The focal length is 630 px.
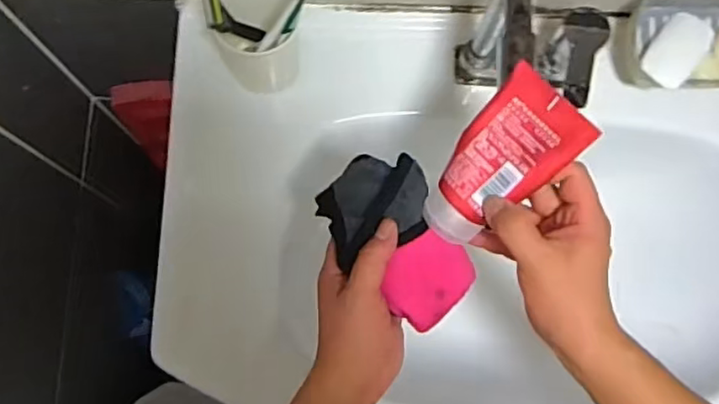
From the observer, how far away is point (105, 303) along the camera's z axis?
110.0 cm

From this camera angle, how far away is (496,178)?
45.6cm

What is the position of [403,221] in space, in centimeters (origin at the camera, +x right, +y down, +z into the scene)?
(3.3, 1.5, 47.3)

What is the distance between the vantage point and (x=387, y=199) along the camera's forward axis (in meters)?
0.481

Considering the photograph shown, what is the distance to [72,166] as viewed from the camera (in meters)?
0.980

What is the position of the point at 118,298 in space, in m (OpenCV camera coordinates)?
(-0.442, 0.176, 1.135)

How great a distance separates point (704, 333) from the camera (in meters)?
0.718

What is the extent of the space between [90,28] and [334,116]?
0.405 m

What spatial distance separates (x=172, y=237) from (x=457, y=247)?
322 mm

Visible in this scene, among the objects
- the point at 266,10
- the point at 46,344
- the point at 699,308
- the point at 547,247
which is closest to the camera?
the point at 547,247

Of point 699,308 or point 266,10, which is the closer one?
point 266,10

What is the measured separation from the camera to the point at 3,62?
788 mm

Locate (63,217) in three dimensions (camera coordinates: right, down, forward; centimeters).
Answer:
(-44.9, 2.4, 94.3)

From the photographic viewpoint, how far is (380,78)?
0.738 m

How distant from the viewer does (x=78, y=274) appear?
1.009 m

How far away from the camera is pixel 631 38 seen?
674 mm

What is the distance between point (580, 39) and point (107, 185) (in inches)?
31.63

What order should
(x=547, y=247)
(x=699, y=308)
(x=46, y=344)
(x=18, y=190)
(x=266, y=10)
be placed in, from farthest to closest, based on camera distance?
(x=46, y=344)
(x=18, y=190)
(x=699, y=308)
(x=266, y=10)
(x=547, y=247)

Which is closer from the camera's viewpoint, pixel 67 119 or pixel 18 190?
pixel 18 190

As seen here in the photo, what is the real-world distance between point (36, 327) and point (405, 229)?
2.184ft

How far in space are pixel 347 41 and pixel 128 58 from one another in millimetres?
419

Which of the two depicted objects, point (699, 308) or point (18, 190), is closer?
point (699, 308)

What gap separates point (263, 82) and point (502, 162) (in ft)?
1.123
